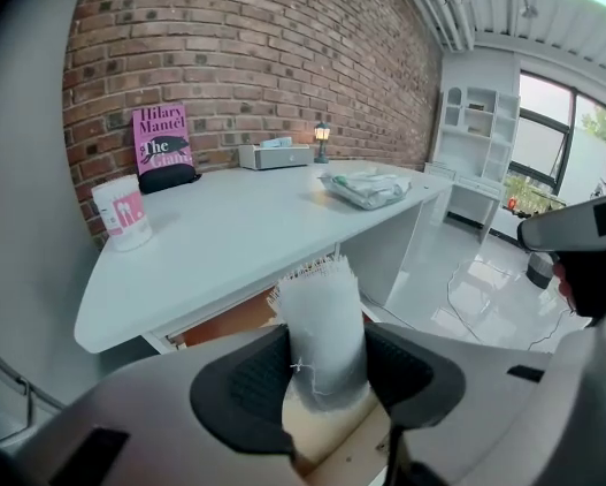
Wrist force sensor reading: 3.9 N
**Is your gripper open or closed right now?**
It's closed around a white, frayed-edged object.

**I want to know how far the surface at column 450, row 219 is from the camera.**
Approx. 85.0 in.

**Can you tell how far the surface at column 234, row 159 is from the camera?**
Approx. 24.5 in.

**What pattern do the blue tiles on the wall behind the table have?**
That wall isn't blue tile; it's made of reddish-brown brick.

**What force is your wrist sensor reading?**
My wrist force sensor reads 3.9 N.

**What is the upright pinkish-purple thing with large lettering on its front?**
A Hilary Mantel book

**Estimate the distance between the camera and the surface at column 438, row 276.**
Approx. 44.3 in.

